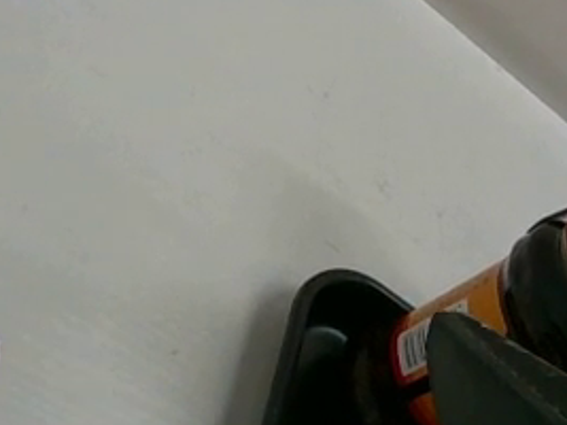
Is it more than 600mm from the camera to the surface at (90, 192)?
no
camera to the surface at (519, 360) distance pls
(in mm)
116mm
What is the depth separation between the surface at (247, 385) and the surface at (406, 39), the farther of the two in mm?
233mm
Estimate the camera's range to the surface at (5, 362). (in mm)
262mm
